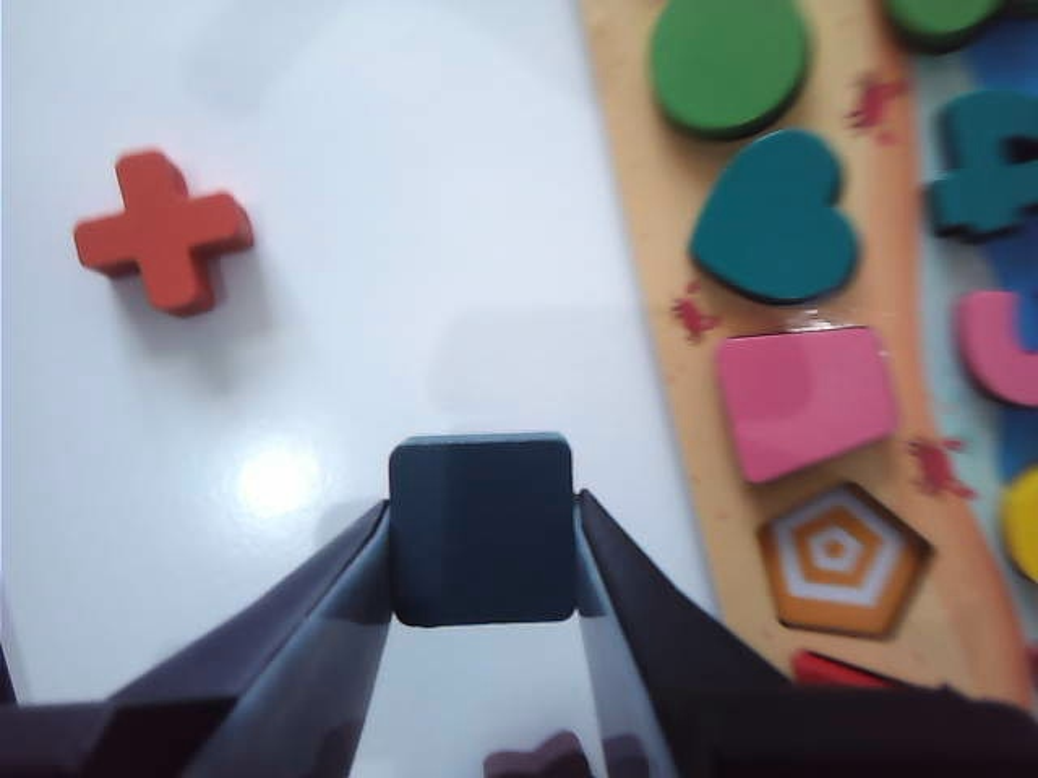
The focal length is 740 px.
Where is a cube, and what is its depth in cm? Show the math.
Location: (482, 527)
Edge pixels: (479, 434), (485, 624)
Size in pixels = sqrt((485 - 479)**2 + (624 - 434)**2) = 190 px
Physical size ~ 3.0 cm
Distance = focal length * physical size / size in pixels = 740 * 3.0 / 190 = 11.7 cm
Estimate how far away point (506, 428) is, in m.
0.19
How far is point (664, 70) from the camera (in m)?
0.18
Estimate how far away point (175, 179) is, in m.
0.18
